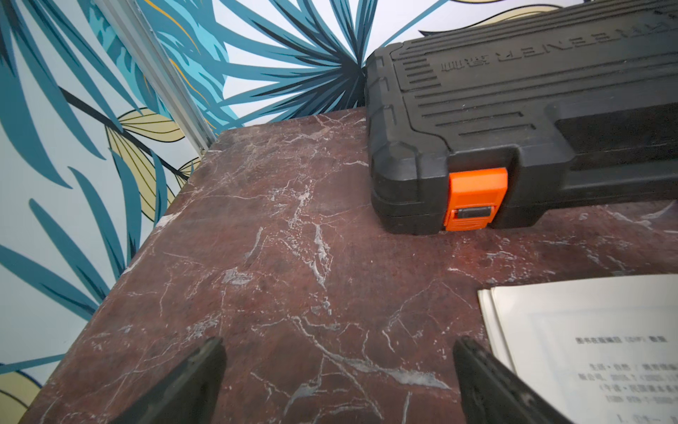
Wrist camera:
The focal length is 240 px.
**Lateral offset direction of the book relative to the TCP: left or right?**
right

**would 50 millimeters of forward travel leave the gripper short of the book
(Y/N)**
N

